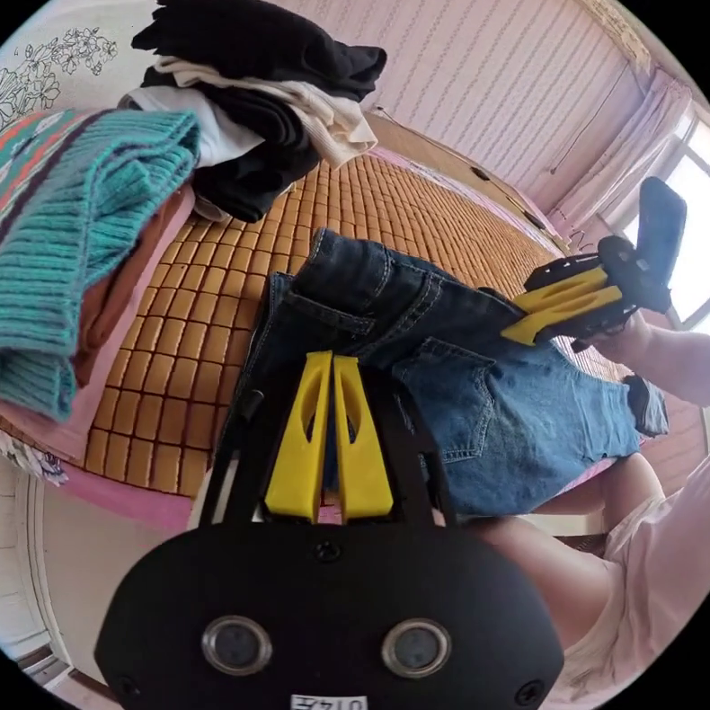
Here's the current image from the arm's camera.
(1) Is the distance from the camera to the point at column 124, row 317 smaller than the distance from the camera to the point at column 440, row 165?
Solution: yes
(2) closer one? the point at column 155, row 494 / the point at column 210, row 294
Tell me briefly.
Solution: The point at column 155, row 494 is nearer.
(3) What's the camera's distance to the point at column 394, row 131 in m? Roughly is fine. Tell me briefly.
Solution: Maybe 1.07 m.
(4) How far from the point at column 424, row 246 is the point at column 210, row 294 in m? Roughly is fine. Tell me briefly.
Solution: I'd say 0.40 m.
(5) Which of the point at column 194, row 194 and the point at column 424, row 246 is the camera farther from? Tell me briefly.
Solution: It would be the point at column 424, row 246.
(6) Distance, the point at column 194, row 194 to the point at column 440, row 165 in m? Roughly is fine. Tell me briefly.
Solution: 1.15 m
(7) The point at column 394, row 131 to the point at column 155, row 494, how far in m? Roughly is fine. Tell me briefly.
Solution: Just about 1.69 m.
